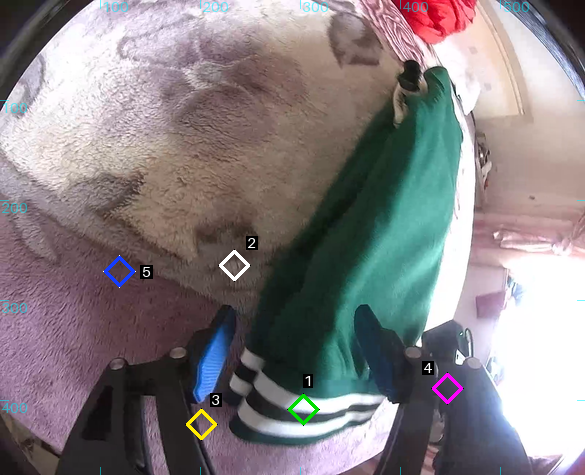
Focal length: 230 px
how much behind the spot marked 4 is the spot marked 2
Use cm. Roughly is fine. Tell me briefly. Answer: Looks like 9cm.
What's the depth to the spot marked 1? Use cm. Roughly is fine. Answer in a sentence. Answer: I'd say 10cm.
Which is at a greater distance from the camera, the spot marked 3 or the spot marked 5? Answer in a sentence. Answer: The spot marked 3 is farther.
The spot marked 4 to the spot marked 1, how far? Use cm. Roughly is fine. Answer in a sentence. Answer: I get 8cm.
